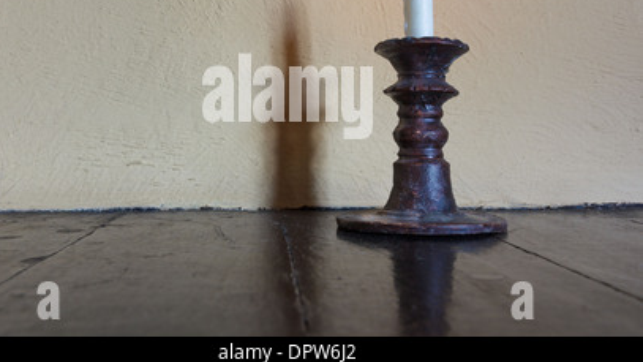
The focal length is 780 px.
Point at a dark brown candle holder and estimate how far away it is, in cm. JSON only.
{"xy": [422, 149], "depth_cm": 57.9}
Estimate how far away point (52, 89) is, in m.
0.728
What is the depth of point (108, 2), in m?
0.737
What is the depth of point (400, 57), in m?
0.579
